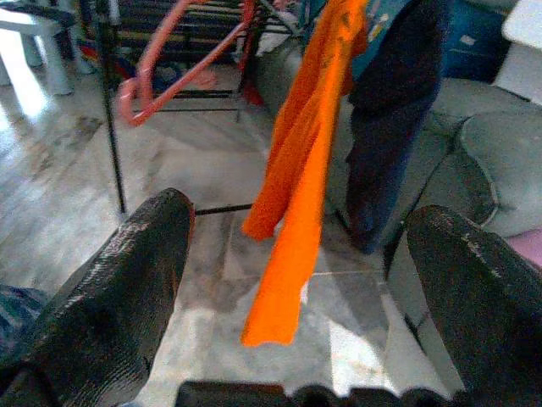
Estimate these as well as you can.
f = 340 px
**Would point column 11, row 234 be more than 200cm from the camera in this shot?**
No

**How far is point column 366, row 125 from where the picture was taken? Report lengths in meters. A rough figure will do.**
Seen from the camera, point column 366, row 125 lies at a depth of 0.51m.

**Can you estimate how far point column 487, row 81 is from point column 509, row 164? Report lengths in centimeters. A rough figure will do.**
The direct distance between point column 509, row 164 and point column 487, row 81 works out to 41cm.

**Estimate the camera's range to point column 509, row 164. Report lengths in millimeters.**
The distance between the lens and point column 509, row 164 is 588mm.

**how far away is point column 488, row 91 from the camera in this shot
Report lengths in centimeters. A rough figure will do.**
Relative to the camera, point column 488, row 91 sits at a depth of 75cm.

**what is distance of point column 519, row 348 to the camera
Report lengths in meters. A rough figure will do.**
Point column 519, row 348 has a depth from the camera of 0.06m.

